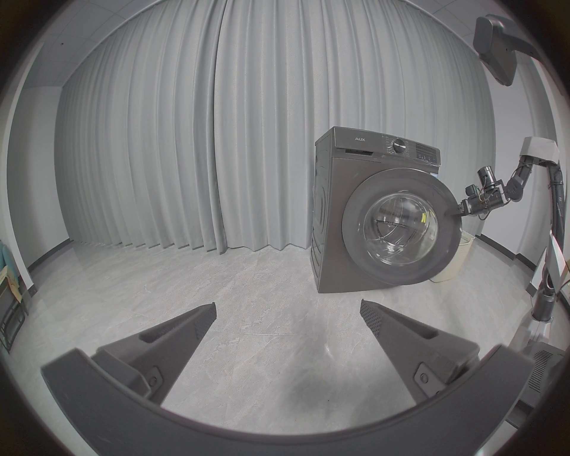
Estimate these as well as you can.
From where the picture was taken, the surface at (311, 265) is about 1098 millimetres away.
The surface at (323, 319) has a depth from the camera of 672 millimetres.
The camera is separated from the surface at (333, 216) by 645 millimetres.
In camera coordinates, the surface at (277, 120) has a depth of 903 millimetres.
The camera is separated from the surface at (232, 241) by 1279 millimetres.
